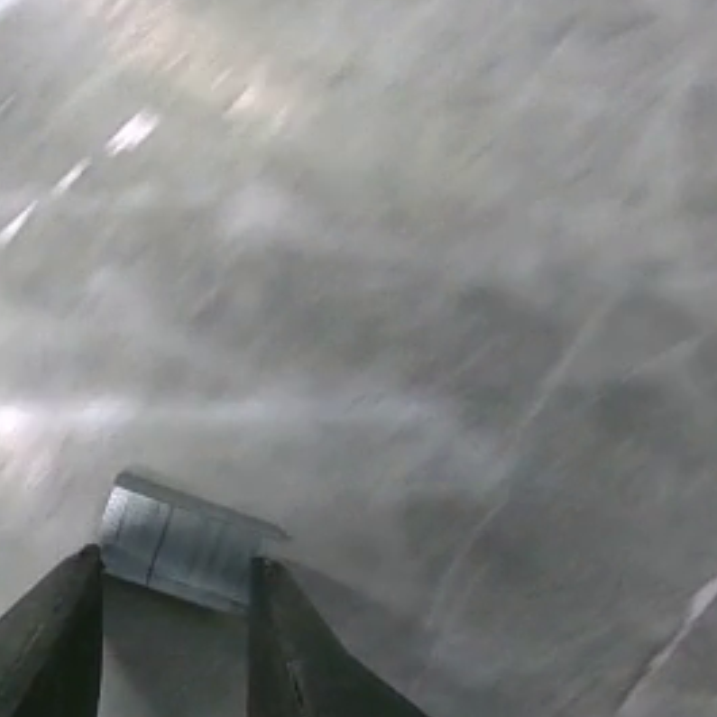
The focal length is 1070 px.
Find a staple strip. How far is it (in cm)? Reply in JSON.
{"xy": [190, 537], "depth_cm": 15.0}
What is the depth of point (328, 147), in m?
0.14
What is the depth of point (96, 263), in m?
0.14
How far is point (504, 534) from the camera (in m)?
0.15
